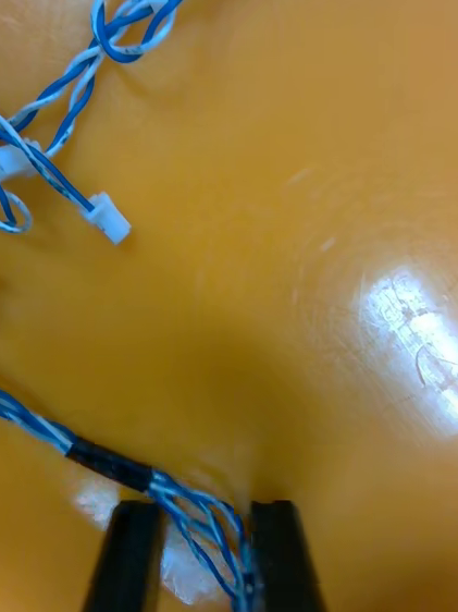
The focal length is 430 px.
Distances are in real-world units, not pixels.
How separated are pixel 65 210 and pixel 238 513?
77mm

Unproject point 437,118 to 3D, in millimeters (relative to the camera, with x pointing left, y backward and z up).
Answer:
(-38, -80, 35)

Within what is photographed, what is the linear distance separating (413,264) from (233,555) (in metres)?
0.079

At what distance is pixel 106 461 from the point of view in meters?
0.093

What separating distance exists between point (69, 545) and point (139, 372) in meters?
0.048

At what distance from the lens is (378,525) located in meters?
0.104

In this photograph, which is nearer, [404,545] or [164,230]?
[164,230]

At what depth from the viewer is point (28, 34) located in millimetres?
72

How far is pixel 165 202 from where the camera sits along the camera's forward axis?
3.17 inches

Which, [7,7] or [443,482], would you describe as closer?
[7,7]

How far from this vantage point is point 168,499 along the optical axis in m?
0.098

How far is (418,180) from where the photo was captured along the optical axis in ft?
0.272

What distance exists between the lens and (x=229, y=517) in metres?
0.100

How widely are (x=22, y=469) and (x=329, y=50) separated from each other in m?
0.105

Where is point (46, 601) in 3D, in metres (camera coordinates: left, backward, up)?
(0.045, -0.103, -0.073)

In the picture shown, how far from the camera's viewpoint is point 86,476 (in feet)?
0.311

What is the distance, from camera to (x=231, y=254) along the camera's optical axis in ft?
0.276

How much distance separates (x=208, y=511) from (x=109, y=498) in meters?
0.023

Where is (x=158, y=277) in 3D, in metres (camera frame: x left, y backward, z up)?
(0.014, -0.084, 0.006)

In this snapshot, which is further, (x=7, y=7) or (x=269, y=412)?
(x=269, y=412)

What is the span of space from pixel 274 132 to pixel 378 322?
0.043m
